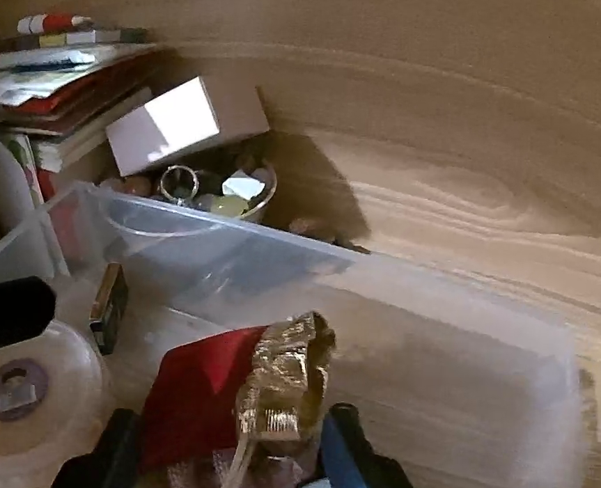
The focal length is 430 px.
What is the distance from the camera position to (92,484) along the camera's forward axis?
0.069m

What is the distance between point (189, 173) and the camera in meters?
0.236

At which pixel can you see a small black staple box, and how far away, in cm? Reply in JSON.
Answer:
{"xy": [108, 308], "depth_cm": 20.8}

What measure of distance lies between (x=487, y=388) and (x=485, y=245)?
0.105 m

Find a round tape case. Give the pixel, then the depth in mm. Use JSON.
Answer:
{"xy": [20, 399], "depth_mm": 117}

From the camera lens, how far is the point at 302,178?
29.6cm

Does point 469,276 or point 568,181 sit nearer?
point 568,181

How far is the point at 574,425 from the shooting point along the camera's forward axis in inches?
4.65

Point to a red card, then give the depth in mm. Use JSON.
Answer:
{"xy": [198, 402], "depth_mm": 156}

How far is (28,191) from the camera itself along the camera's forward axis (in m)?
0.223

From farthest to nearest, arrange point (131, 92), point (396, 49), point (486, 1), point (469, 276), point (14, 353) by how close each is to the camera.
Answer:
1. point (469, 276)
2. point (131, 92)
3. point (396, 49)
4. point (486, 1)
5. point (14, 353)

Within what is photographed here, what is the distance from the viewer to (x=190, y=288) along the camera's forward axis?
0.231 m

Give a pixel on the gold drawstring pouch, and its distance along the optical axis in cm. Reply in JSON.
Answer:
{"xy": [288, 385], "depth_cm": 13.6}

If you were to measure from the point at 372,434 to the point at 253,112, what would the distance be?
19.5 cm

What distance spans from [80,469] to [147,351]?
0.490 feet

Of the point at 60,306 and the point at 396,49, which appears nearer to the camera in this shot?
the point at 60,306

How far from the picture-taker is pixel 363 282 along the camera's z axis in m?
0.181

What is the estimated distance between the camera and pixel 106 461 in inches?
3.07

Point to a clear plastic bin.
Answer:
(236, 242)

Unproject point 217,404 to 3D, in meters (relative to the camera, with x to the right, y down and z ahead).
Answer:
(-0.031, 0.061, 0.153)

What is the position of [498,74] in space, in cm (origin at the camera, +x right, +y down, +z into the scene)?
(11.7, -10.1, 21.8)

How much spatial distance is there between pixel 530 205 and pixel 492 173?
3.3cm
